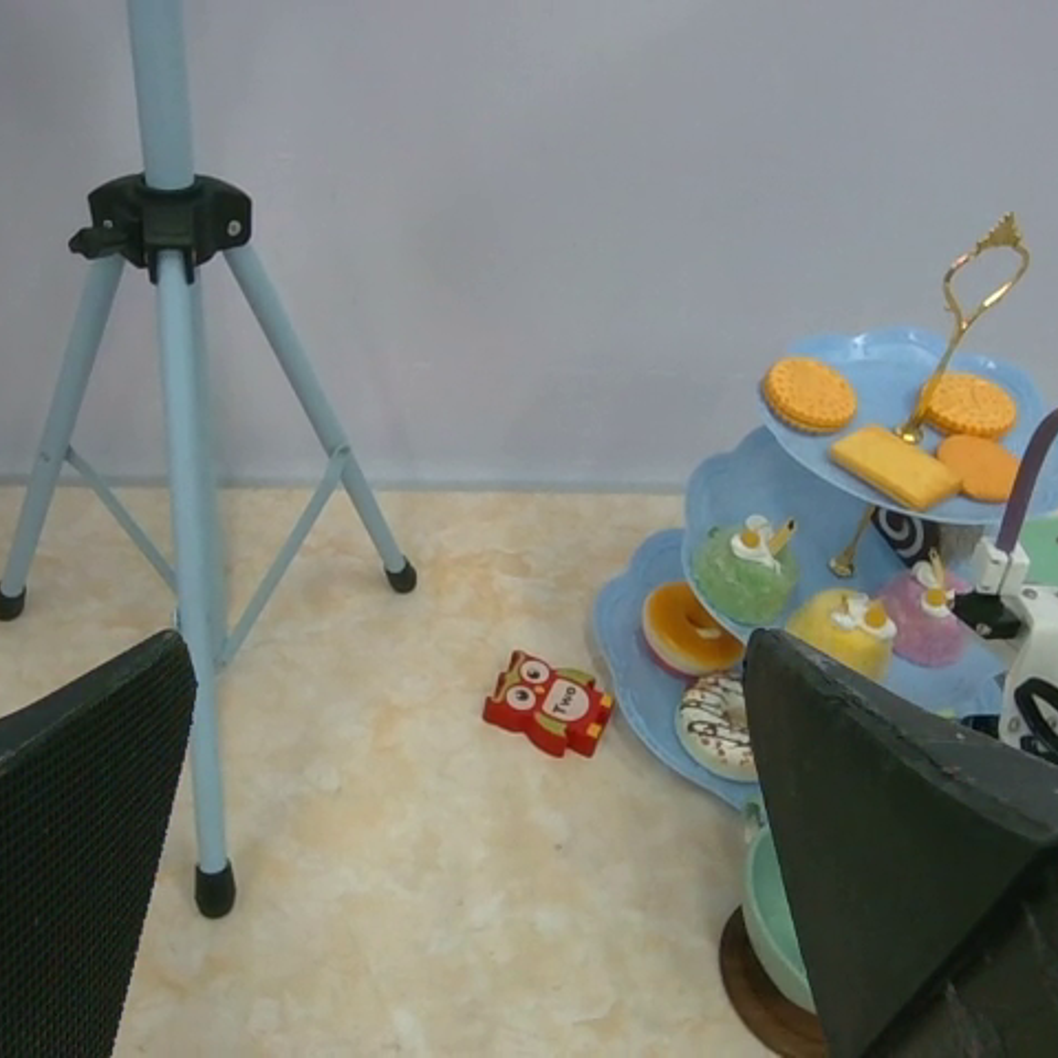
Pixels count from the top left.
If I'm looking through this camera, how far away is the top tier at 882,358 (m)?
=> Somewhere near 0.517 metres.
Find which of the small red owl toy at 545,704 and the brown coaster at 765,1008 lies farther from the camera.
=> The small red owl toy is more distant.
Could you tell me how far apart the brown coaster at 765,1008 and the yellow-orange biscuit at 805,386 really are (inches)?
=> About 12.2 inches.
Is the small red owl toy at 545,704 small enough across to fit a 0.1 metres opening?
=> yes
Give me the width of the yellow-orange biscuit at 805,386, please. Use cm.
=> Probably around 4.7 centimetres.
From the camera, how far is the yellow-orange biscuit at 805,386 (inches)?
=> The yellow-orange biscuit at 805,386 sits about 19.3 inches away.
